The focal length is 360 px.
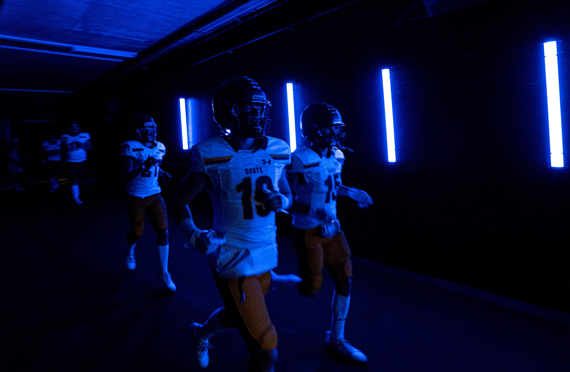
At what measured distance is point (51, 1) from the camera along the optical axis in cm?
517

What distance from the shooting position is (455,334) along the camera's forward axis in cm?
303

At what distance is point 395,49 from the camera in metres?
4.22

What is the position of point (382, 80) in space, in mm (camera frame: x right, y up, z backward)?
(1208, 1294, -4395)

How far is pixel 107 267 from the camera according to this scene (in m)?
4.96

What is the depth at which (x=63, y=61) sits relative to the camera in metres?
8.88

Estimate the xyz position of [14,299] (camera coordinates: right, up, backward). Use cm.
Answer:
(-301, -126, -397)

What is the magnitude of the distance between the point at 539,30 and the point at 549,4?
0.68ft

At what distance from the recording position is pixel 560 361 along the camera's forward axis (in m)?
2.61

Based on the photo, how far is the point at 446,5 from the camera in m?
3.46

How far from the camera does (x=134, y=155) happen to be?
3967 mm

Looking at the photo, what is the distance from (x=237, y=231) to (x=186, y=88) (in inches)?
295

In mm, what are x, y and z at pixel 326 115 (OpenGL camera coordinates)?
(319, 534, -2707)

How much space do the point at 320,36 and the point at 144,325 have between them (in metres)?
4.31

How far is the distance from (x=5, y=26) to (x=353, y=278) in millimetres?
7022

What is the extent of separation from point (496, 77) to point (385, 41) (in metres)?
1.39

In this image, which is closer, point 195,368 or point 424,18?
point 195,368

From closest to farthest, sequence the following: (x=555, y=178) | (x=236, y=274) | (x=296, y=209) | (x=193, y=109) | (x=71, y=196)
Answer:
(x=236, y=274)
(x=296, y=209)
(x=555, y=178)
(x=193, y=109)
(x=71, y=196)

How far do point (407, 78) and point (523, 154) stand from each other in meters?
1.50

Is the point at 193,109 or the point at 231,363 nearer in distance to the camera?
the point at 231,363

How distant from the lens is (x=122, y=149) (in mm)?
3951

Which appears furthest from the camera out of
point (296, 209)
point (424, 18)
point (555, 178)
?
point (424, 18)

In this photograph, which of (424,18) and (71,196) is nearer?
(424,18)
